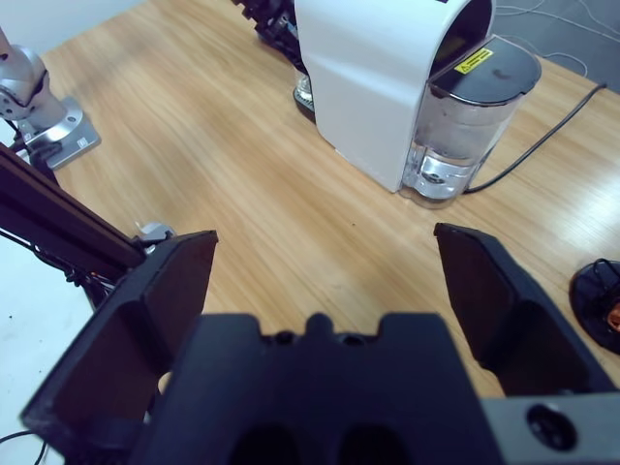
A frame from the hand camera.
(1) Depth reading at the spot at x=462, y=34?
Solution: In camera coordinates, the spot at x=462, y=34 has a depth of 0.286 metres.
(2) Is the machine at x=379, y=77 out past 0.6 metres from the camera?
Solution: No.
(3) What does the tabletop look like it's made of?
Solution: It appears to be made of light brown wood or a wood-look laminate.
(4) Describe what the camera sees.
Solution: Two dark gripper fingers reach over a light wooden table. Beyond them stands a white appliance with a clear container and a black cable, and parts of what look like robot arms or mounts are visible on the left. Part of a round black object shows at the right edge.
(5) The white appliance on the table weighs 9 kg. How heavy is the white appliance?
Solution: The white appliance weighs 9 kg.
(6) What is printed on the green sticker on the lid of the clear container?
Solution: The sticker is yellow, not green.
